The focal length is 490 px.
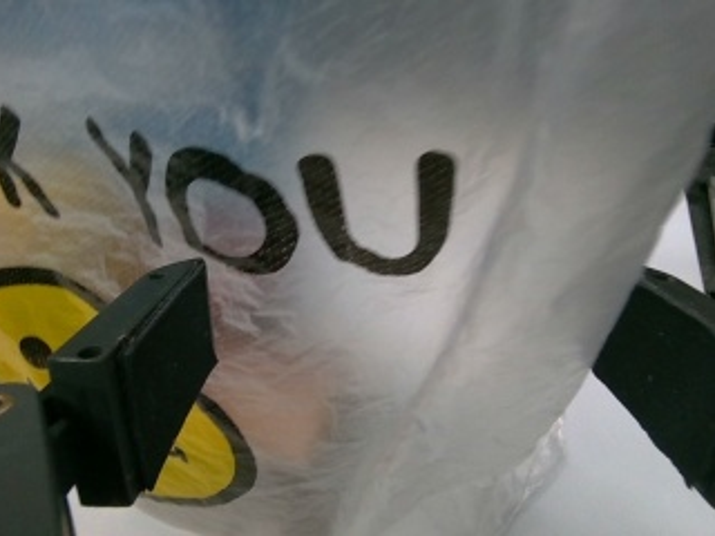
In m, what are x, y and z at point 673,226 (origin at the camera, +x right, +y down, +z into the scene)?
(0.210, -0.027, 0.320)

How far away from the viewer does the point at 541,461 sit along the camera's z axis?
0.198 m

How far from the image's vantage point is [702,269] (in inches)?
48.27

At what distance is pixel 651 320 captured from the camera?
81mm

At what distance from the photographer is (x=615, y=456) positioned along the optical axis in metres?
0.200

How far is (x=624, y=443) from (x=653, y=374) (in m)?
0.150

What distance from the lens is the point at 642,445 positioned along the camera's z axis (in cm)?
20.3

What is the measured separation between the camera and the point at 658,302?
8.0cm

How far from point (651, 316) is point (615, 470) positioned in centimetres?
14.7

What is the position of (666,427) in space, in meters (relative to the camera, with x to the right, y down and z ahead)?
(0.050, 0.026, 0.078)

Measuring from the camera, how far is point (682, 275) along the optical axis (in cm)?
28.2

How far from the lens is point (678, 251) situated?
0.299 meters

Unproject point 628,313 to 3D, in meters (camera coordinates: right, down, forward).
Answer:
(0.049, 0.008, 0.087)

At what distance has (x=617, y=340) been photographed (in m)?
0.090
